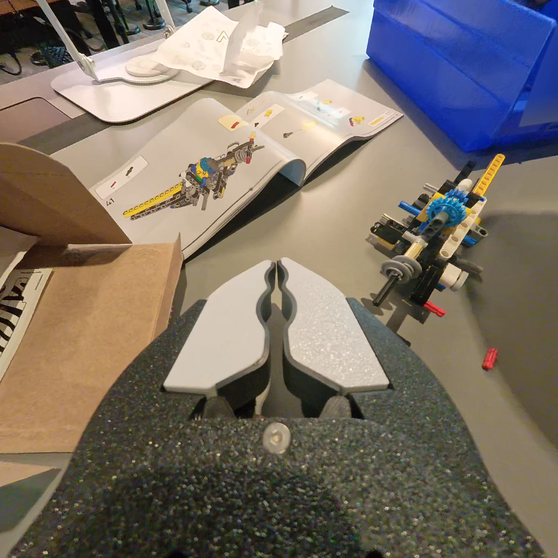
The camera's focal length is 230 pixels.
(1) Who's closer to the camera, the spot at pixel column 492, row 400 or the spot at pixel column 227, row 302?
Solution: Closer: the spot at pixel column 227, row 302
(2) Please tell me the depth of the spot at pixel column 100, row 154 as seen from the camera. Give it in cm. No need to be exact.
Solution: Maybe 25 cm.
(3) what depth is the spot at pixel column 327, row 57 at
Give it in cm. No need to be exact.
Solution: Maybe 38 cm.
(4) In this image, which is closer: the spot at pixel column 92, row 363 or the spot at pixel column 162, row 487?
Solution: Looks like the spot at pixel column 162, row 487.
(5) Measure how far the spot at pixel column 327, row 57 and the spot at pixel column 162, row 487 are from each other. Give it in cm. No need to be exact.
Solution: roughly 53 cm
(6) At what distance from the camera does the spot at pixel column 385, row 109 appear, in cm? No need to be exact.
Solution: The depth is 30 cm.
